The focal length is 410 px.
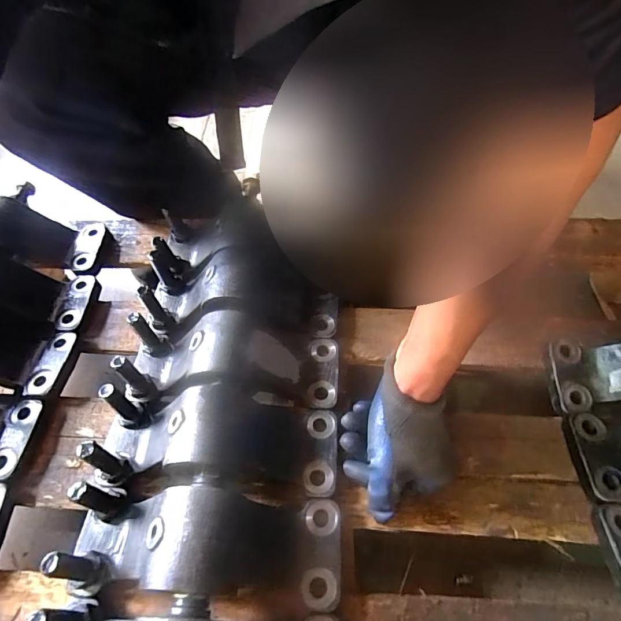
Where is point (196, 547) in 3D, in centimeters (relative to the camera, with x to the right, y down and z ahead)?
(-8.0, 16.7, 28.9)

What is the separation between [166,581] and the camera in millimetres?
278

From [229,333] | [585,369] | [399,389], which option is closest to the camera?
[399,389]

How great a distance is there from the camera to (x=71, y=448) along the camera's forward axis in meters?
0.420

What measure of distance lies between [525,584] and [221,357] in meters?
0.411

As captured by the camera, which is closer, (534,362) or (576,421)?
(576,421)

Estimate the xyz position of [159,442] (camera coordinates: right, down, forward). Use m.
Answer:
(-0.134, 0.117, 0.366)

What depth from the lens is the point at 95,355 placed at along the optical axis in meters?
0.479

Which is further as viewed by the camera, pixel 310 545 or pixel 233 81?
pixel 233 81

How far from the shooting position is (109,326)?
19.83 inches

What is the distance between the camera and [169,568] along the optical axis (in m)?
0.282

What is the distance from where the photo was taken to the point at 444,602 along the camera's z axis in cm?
33.6

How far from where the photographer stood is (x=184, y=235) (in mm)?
540

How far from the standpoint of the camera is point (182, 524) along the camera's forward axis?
30.1 cm

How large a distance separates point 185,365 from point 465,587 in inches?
14.74

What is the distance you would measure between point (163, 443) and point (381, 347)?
25.2 cm

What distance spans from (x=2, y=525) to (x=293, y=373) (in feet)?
0.976

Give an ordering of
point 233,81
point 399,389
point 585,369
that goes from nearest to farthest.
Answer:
1. point 399,389
2. point 585,369
3. point 233,81

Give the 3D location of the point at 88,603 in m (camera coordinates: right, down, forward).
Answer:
(-0.177, 0.233, 0.327)

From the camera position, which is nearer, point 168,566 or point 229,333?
point 168,566

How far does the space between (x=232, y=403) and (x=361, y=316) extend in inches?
7.92

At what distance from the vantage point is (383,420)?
34.9 cm

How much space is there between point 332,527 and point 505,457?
184 mm
